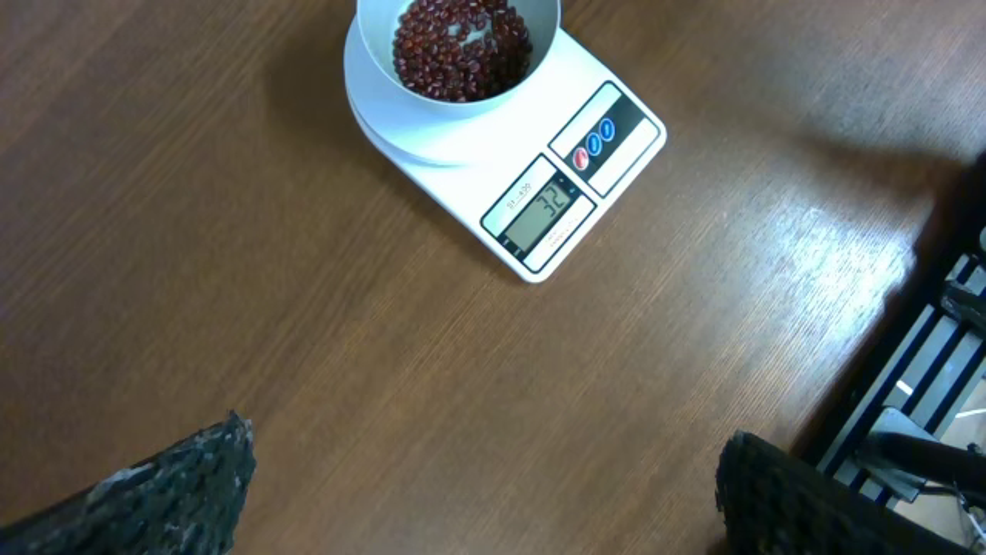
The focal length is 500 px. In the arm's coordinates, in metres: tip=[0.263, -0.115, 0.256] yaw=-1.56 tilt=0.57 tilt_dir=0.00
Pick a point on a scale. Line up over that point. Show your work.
Scale: pixel (586, 154)
Where the gripper would land: (490, 366)
Offset right in the image ≈ 0.067 m
Offset up in the image ≈ 0.150 m
Image right, in the arm's axes = (cos(yaw), sin(yaw)) = (cos(-1.56), sin(-1.56)) = (0.011, -1.000)
Image up, in the arm's axes = (-sin(yaw), cos(yaw)) = (1.000, 0.011)
Move = offset right · image right + offset up · image up = 0.067 · (0.011, -1.000) + 0.150 · (1.000, 0.011) = (0.151, -0.065) m
Target = tip + move = (0.263, -0.115) + (0.151, -0.065) = (0.414, -0.180) m
Length of the move = √(0.151² + (-0.065)²) = 0.164 m
Already lined up (within 0.02 m)? 0.164 ≥ 0.02, so no
